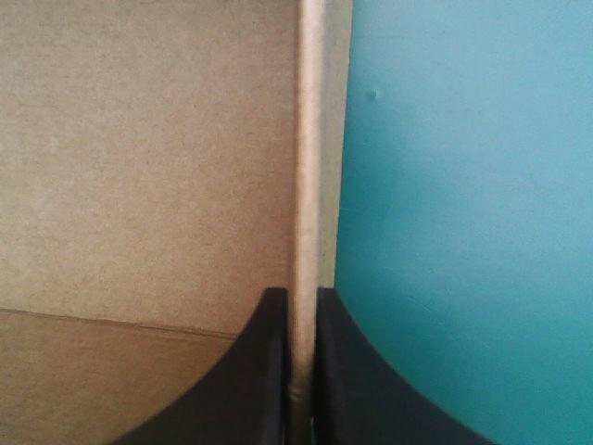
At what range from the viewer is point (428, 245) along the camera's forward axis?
211 mm

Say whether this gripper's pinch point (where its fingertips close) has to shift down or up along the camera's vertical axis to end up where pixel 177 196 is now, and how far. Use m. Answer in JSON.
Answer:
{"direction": "up", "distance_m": 0.034}

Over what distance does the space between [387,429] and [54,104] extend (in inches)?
8.23

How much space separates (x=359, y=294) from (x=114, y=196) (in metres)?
0.12

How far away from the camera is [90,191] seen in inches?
8.55

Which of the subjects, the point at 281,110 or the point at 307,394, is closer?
the point at 307,394

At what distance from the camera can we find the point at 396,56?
19.9 centimetres

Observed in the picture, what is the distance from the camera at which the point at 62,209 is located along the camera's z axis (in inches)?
8.72

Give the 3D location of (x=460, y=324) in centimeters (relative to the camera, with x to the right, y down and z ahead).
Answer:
(7.7, 5.8, 21.6)

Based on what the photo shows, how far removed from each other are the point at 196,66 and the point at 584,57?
16.0 centimetres

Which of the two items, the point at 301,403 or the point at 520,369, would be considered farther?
the point at 520,369

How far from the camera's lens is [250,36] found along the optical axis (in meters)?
0.19

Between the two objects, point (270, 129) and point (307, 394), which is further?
point (270, 129)

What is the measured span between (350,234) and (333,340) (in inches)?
4.98

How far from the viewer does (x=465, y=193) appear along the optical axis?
0.20 m

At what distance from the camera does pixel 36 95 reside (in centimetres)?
21.5

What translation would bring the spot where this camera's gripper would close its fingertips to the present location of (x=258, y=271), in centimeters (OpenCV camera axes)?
(-1.8, 0.0, 8.6)

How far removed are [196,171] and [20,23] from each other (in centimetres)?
10.6

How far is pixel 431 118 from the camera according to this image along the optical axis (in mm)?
201

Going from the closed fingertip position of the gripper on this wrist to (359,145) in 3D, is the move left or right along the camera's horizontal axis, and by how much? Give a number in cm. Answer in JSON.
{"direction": "right", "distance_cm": 2.8}

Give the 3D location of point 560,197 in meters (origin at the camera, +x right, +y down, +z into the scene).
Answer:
(0.114, -0.002, 0.200)

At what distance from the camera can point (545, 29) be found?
0.621 feet

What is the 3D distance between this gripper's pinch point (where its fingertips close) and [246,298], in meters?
0.09

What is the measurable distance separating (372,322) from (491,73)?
124 millimetres

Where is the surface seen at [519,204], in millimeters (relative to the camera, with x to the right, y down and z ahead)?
(98, 1, 202)
